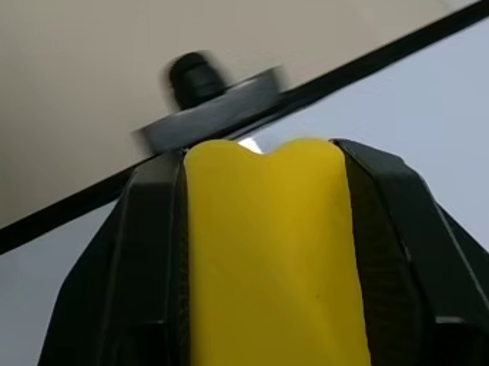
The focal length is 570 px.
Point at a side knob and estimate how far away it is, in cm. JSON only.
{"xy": [196, 74], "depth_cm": 13.1}
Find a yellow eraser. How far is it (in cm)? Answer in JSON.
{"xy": [278, 305], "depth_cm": 8.1}
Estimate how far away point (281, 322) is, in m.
0.08
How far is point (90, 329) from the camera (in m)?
0.06
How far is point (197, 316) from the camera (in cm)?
7.7
